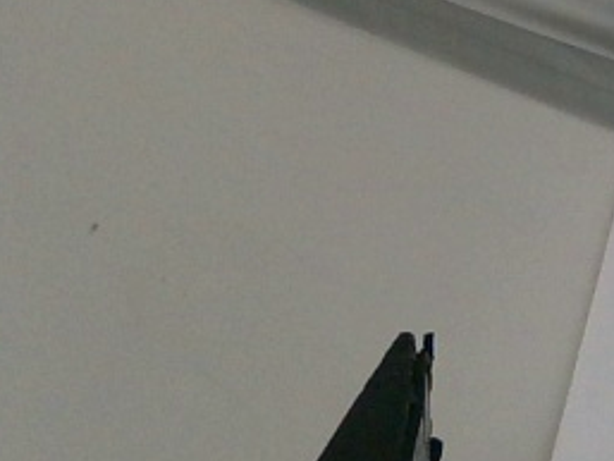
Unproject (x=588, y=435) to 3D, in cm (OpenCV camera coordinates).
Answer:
(22.2, 16.2, 74.3)

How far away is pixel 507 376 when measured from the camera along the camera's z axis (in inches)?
32.41

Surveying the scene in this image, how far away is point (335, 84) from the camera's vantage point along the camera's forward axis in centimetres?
84.0

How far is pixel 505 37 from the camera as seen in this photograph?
858 mm

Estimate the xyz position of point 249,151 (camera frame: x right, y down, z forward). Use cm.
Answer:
(-4.7, -6.8, 82.8)

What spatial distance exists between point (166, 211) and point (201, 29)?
16.0 centimetres

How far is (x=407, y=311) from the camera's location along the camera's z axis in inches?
32.47

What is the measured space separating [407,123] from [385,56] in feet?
0.210

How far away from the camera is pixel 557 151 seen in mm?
848

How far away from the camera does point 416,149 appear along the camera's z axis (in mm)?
840

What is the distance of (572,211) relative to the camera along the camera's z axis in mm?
842

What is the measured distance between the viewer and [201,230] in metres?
0.820

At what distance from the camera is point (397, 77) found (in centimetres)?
84.5

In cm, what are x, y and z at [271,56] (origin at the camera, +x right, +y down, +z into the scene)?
(-3.0, -15.3, 83.7)
